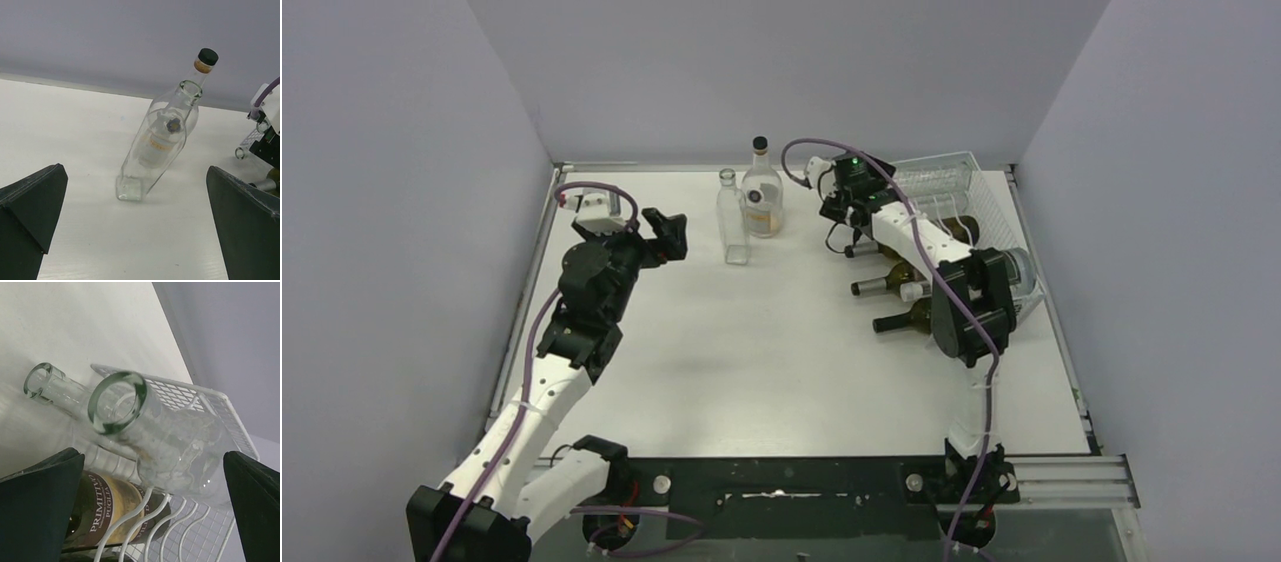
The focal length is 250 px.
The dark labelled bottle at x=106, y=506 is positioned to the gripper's left.
